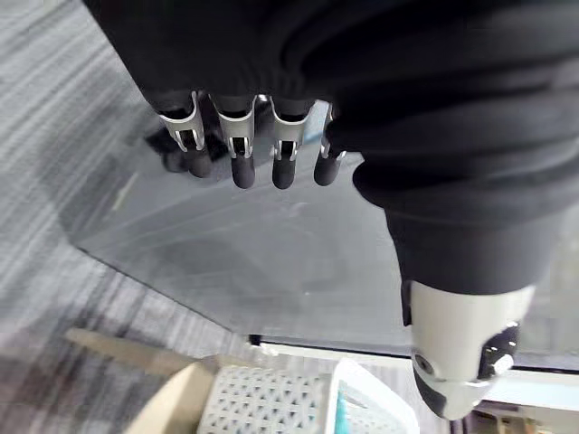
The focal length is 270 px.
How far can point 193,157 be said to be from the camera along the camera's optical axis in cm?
16.5

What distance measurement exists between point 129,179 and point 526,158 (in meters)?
0.707

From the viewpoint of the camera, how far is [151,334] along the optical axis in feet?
2.024

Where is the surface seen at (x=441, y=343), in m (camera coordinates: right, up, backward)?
(0.044, -0.036, -0.084)

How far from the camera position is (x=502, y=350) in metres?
0.074

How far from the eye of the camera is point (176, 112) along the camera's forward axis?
4.55 inches

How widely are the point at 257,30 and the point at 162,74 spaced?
0.120 feet

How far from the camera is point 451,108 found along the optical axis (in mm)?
47

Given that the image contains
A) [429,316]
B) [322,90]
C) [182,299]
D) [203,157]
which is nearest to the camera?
[322,90]

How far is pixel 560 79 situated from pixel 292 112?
0.086m

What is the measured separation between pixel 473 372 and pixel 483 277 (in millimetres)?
59

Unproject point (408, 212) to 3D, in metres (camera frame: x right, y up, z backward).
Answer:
(0.027, 0.003, -0.065)

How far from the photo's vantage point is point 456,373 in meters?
0.105

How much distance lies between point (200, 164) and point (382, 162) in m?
0.137

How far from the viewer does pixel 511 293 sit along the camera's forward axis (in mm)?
64

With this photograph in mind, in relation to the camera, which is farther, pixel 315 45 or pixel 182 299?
pixel 182 299

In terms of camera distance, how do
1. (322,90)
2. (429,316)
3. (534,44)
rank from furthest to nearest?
1. (429,316)
2. (322,90)
3. (534,44)

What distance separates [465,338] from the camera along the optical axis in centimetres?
7.7

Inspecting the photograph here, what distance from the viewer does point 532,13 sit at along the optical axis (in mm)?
38

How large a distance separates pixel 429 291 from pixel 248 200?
282 mm

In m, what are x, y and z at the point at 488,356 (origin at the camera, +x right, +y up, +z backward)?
(0.054, -0.037, -0.077)

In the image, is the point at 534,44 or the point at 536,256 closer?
the point at 534,44
